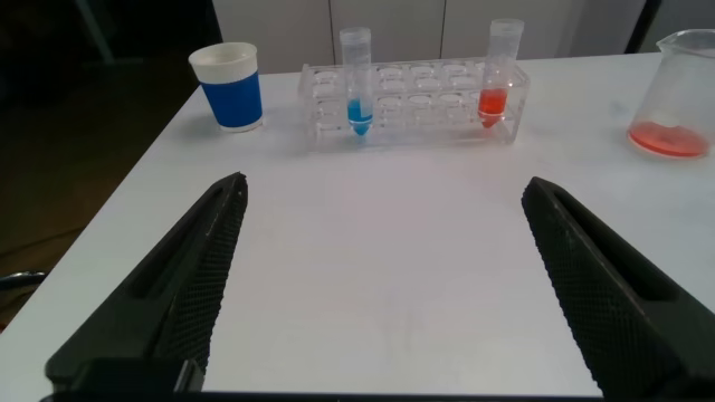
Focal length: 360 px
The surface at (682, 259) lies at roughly 277 mm from the camera.
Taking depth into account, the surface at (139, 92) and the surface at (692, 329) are 2921 mm apart.
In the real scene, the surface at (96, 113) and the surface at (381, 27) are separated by 1972 mm, point to point.
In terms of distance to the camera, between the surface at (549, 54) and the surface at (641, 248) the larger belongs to the surface at (549, 54).
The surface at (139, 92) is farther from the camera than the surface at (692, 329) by 2382 mm.
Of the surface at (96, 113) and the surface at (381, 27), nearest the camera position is the surface at (381, 27).
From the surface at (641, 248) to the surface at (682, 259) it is 26 mm.
